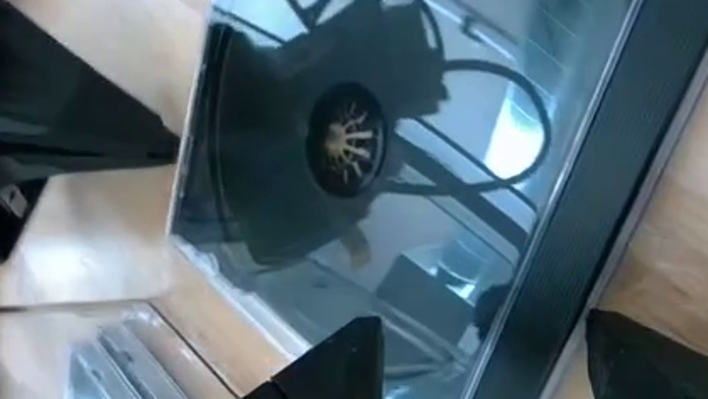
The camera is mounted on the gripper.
### In which direction and by how much should the end effector translate sideways to align with the case located at (x=457, y=65)? Report lengths in m.
left: 0.005 metres

### How far is it, along the gripper's heading, from the fingertips to the case located at (x=457, y=65)? Report lengths in m.
0.023 metres

